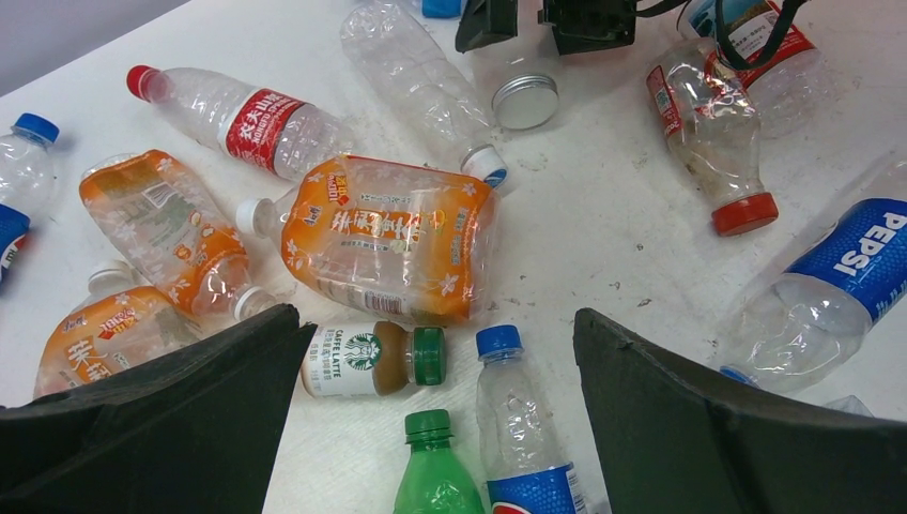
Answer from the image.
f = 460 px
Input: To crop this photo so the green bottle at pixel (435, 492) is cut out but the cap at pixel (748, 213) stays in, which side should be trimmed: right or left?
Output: Left.
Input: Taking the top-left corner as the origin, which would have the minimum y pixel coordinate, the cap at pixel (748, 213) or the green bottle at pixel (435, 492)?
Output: The cap.
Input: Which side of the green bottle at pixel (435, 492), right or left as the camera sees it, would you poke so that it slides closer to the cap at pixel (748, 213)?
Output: Left.
